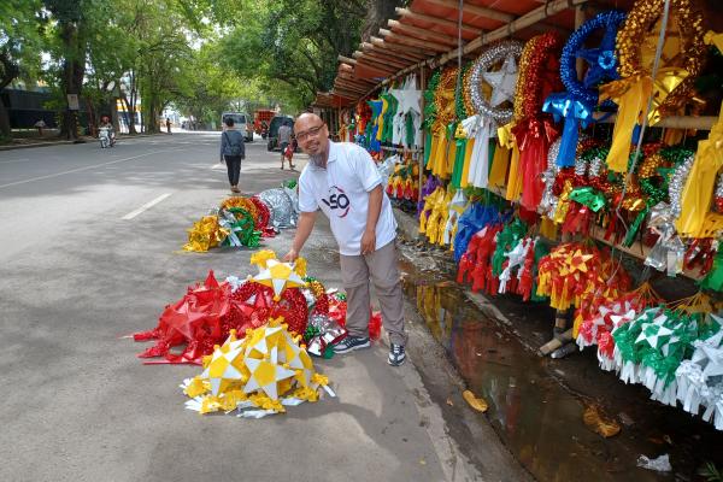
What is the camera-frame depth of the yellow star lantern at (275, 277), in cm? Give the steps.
Edges: (269, 259), (300, 287)
Real span across the view ≈ 27.8 cm
Span in the image = sqrt((300 - 269)^2 + (287 - 259)^2) = 42 px
Focal length ≈ 510 px
Distance = focal length * real span / span in the image = 510 * 27.8 / 42 = 337.6 cm
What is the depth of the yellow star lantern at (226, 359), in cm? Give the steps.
Edges: (233, 331), (213, 395)
Real span across the view ≈ 39.3 cm
Span in the image = sqrt((233 - 213)^2 + (395 - 331)^2) = 67 px
Distance = focal length * real span / span in the image = 510 * 39.3 / 67 = 299.1 cm
